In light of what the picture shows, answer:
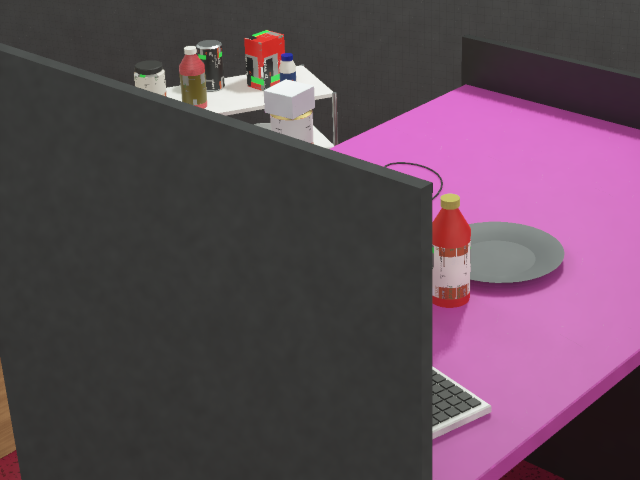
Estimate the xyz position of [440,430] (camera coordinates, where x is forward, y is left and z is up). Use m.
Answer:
(1.780, -0.161, -0.255)

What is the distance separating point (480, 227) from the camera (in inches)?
90.70

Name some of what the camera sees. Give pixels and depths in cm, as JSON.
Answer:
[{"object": "plate", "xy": [512, 252], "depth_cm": 223.9}]

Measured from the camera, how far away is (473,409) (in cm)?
181.5

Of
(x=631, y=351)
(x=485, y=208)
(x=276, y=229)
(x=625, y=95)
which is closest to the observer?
(x=276, y=229)

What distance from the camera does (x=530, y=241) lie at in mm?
2261

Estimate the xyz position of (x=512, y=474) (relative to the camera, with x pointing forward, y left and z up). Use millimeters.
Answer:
(3229, -468, -570)

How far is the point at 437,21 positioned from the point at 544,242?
2.404 m

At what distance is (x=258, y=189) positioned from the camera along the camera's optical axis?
1588mm

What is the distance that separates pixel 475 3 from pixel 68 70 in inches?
112.61

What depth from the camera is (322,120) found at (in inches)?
192.53

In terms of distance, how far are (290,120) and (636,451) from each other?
4.152 ft

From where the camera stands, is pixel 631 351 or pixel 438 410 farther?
pixel 631 351

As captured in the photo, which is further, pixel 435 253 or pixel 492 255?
pixel 492 255

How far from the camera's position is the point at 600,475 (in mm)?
3122

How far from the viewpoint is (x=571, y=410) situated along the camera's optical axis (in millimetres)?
1847

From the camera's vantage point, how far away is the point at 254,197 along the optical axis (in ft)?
5.244

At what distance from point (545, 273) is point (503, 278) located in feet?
0.223
